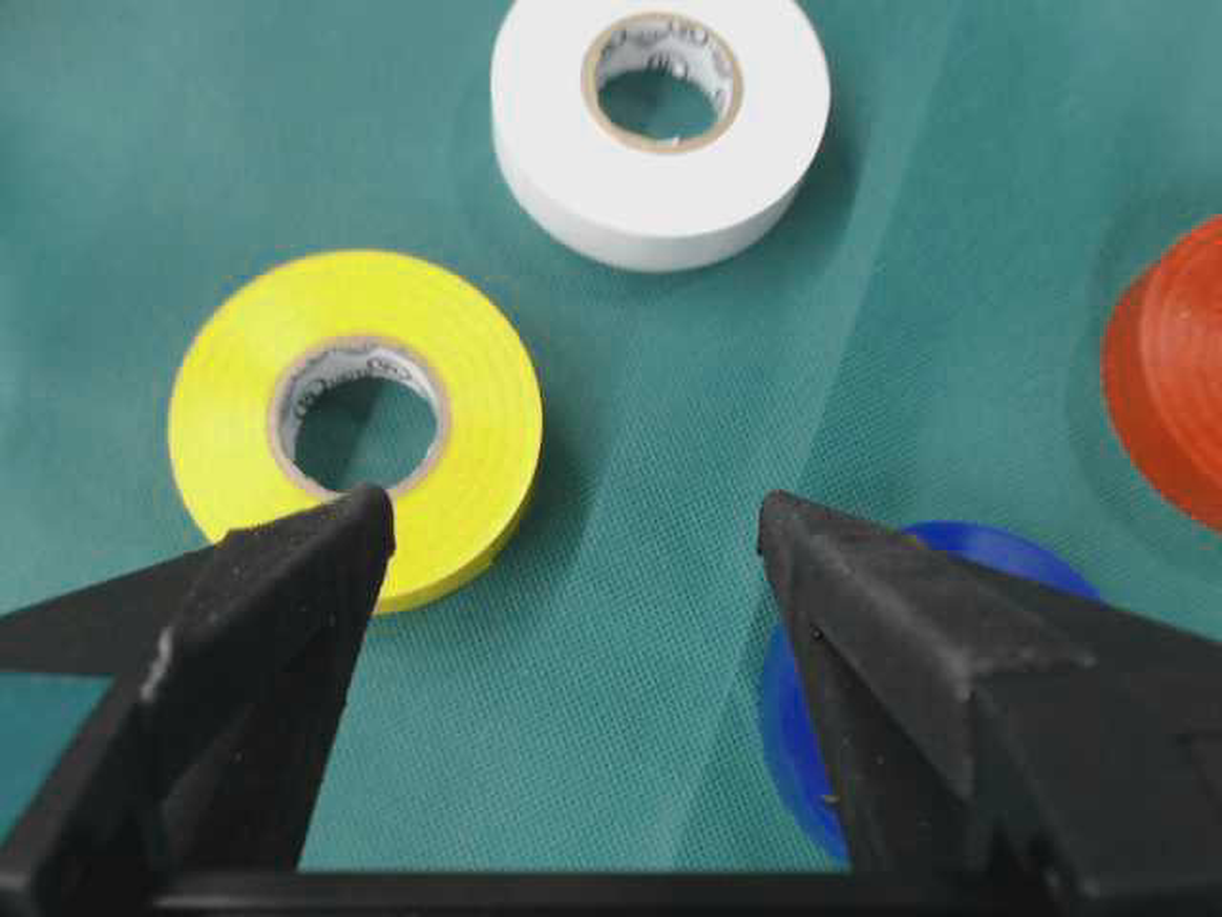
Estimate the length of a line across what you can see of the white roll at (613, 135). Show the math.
Actual size: about 7.2 cm
Edges: (495, 135), (821, 135)
Size in pixels = 821 - 495 = 326 px
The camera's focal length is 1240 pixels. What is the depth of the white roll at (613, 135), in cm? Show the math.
Distance = focal length * actual size / size in pixels = 1240 * 7.2 / 326 = 27.4 cm
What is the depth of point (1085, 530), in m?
0.275
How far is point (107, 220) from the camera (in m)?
0.278
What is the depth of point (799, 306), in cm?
28.5
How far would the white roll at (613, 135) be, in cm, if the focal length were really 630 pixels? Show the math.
Distance = focal length * actual size / size in pixels = 630 * 7.2 / 326 = 13.9 cm
